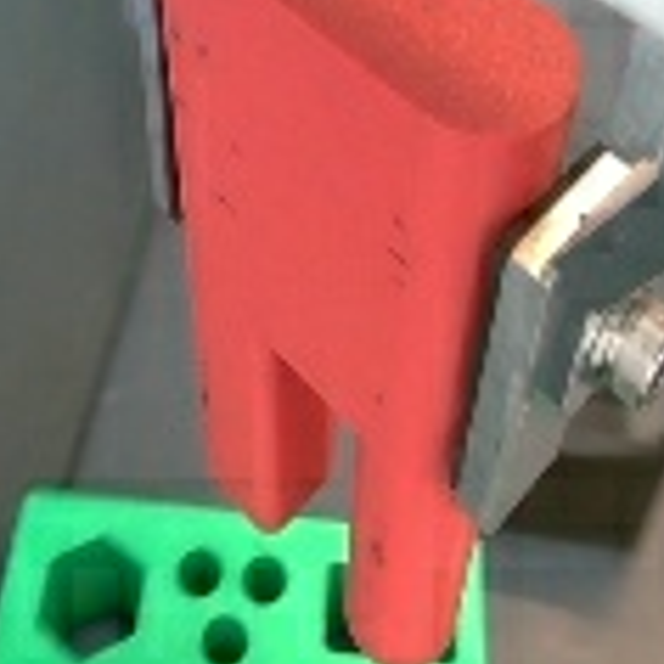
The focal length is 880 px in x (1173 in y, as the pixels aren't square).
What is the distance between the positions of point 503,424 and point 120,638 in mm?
362

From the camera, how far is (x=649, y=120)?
10.2cm

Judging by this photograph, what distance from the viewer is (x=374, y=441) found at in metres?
0.14

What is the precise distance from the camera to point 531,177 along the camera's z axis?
111mm

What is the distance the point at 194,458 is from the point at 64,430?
0.08m

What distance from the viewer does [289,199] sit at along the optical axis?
0.440 feet

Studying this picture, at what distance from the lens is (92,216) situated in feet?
1.89

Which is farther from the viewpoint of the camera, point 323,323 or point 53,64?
point 53,64

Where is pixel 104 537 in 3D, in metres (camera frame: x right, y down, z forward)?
(-0.113, 0.076, 0.425)

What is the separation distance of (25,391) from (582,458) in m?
0.30

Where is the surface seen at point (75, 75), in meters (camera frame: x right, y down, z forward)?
(-0.172, -0.127, 0.602)

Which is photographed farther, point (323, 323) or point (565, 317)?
point (323, 323)

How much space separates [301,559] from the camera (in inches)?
16.62

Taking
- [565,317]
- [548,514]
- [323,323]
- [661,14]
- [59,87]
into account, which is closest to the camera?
[661,14]

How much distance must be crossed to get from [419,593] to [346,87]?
78 mm

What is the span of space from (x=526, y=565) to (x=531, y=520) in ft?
0.06

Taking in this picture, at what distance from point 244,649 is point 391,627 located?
25.3cm

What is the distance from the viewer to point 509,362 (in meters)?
0.12

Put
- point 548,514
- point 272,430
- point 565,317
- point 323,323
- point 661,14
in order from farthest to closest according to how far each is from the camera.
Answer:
1. point 548,514
2. point 272,430
3. point 323,323
4. point 565,317
5. point 661,14

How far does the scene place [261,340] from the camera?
15.9cm

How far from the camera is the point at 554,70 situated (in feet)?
0.37

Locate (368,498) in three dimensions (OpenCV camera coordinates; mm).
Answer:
(6, 22, 155)

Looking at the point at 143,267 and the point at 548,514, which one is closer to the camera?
the point at 548,514
